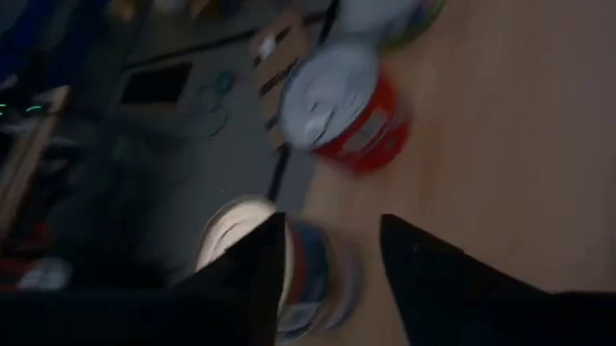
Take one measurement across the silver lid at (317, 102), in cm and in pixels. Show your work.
True size ≈ 8.4 cm
Opposite edges: (285, 135), (373, 47)
Size in pixels = √((373 - 285)² + (135 - 47)²) = 124 px
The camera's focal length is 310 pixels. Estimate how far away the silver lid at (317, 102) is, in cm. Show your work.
Depth = focal length × true size / size in pixels = 310 × 8.4 / 124 = 21.0 cm
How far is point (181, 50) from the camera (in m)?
3.021
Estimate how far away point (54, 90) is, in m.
2.019
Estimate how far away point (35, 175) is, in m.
1.909
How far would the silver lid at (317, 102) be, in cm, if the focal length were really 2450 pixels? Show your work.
Depth = focal length × true size / size in pixels = 2450 × 8.4 / 124 = 166.0 cm
